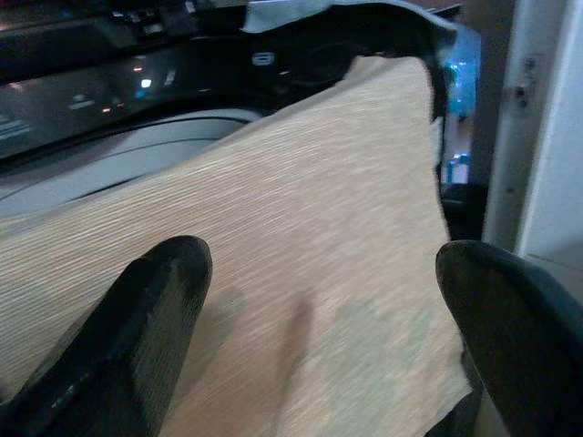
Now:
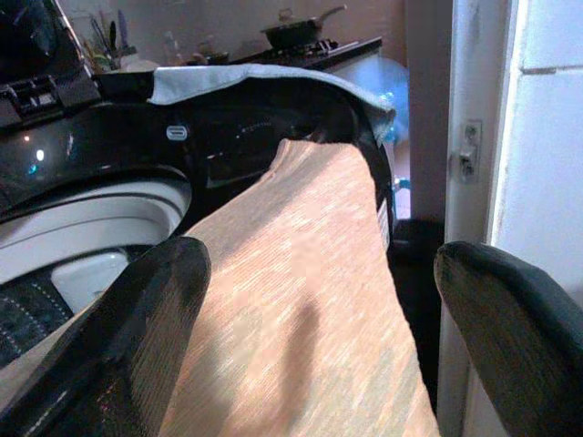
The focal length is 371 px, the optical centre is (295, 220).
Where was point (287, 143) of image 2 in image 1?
[359, 59]
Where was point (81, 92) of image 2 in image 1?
[183, 25]
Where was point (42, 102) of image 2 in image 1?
[153, 30]
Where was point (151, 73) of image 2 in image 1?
[244, 6]
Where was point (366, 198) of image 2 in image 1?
[422, 102]
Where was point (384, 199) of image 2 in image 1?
[440, 118]
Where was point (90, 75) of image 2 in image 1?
[190, 10]
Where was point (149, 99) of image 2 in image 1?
[242, 29]
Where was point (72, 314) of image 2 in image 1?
hidden
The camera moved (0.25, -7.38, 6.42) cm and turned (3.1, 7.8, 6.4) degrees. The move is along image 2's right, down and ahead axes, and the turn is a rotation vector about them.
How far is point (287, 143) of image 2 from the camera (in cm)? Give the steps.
Same point in image 1: (359, 59)
Lens distortion: small
With the camera's turn undone = (359, 59) rotated by (-3.1, -7.8, -6.4) degrees = (291, 81)
Parallax in y = 81 − 143 = -62 px
Pixels from centre = 81 − 220 = -139 px
Depth = (focal length × move down − pixels from centre × move ahead) / parallax = (371 × (-7.38) − (-139) × 6.42) / (-62) = (-2737.98 − (-892.38)) / (-62) = -1845.6 / (-62) = 29.8 cm
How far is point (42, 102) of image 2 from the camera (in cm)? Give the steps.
Same point in image 1: (153, 30)
Lens distortion: small
With the camera's turn undone = (153, 30) rotated by (-3.1, -7.8, -6.4) degrees = (76, 63)
Parallax in y = 63 − 102 = -39 px
Pixels from centre = 63 − 220 = -157 px
Depth = (focal length × move down − pixels from centre × move ahead) / parallax = (371 × (-7.38) − (-157) × 6.42) / (-39) = (-2737.98 − (-1007.94)) / (-39) = -1730.04 / (-39) = 44.4 cm
